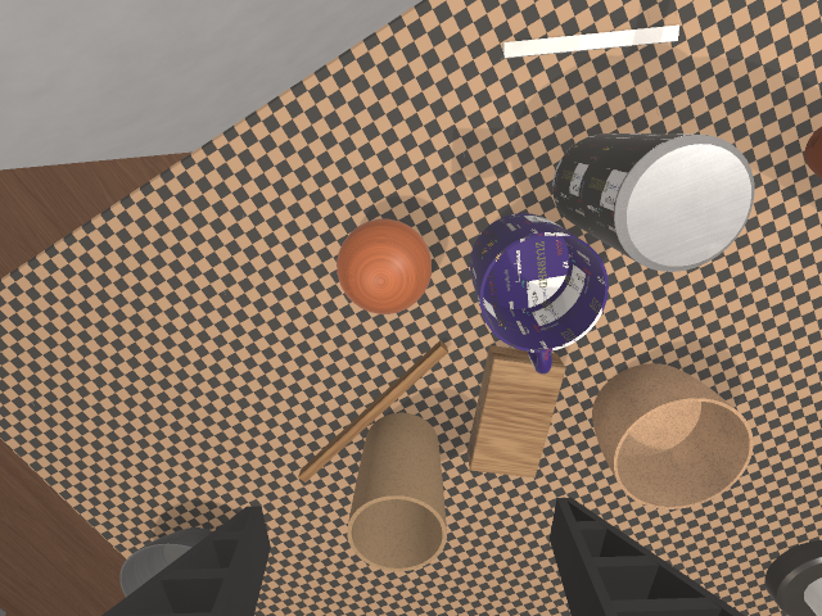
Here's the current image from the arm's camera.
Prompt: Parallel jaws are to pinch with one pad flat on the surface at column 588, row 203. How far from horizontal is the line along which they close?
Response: 0 deg

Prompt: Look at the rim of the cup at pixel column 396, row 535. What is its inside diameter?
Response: 6.4 cm

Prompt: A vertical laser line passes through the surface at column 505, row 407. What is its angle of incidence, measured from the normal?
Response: 0 deg

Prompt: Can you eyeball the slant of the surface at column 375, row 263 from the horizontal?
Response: 21 deg

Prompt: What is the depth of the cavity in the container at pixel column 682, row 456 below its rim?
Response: 5.5 cm

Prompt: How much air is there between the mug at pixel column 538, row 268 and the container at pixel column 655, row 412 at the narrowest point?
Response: 7.2 cm

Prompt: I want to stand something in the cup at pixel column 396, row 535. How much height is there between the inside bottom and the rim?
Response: 9.6 cm

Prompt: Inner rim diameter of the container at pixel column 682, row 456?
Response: 9.6 cm

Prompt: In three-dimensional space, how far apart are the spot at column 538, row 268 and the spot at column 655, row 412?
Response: 16.8 cm

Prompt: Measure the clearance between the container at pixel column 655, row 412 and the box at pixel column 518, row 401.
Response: 3.9 cm

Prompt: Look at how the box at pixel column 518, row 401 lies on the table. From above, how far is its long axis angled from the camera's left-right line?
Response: 83 deg

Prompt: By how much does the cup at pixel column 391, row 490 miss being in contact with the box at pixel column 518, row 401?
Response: 2.6 cm

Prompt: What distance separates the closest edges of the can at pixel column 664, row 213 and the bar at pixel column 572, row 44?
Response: 5.2 cm

